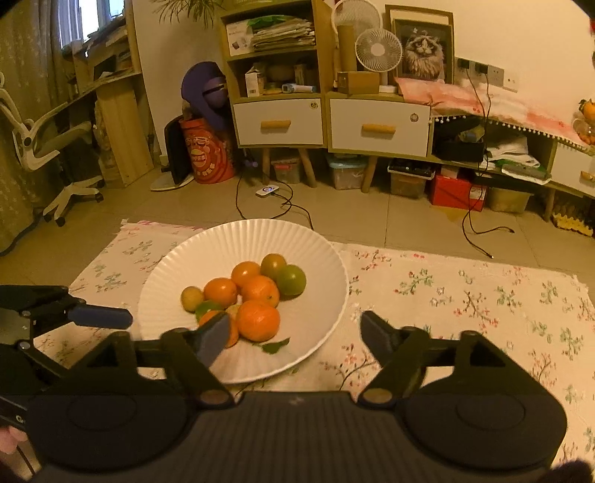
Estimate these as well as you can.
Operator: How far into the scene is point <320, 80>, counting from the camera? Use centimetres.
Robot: 84.7 centimetres
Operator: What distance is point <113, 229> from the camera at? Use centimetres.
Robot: 114.3 centimetres
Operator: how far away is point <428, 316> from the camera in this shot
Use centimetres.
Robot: 25.4 centimetres
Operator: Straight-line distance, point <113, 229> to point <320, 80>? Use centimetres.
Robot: 113.8 centimetres
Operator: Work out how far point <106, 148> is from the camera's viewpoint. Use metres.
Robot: 1.341 metres
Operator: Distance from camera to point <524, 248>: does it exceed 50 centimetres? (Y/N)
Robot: Y
